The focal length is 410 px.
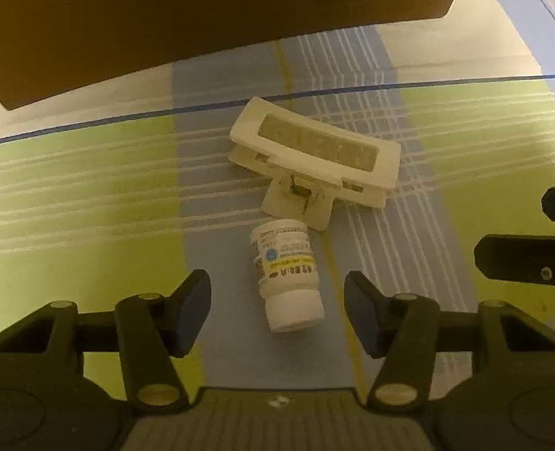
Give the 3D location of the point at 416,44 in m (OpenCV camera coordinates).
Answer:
(0.103, -0.131, 0.263)

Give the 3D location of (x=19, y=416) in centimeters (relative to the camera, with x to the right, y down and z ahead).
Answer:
(-4.1, 3.2, 5.1)

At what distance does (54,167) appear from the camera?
20.9 cm

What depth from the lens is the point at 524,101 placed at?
255 mm

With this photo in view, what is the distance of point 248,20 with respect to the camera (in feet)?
0.742

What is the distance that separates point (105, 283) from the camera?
190 millimetres

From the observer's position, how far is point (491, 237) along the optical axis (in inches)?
5.94

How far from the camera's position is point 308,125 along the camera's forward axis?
20.2 centimetres

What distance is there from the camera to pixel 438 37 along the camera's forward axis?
0.269m

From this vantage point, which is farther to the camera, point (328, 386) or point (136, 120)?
point (136, 120)

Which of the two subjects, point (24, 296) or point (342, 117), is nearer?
point (24, 296)

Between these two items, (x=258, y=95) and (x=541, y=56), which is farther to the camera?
(x=541, y=56)

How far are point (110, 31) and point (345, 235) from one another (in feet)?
0.568

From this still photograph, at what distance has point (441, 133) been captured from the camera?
0.238m

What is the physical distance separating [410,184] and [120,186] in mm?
163

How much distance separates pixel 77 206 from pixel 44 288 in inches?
1.94

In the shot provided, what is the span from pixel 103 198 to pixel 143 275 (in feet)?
0.162

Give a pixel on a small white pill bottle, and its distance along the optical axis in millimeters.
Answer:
(287, 273), 174 millimeters
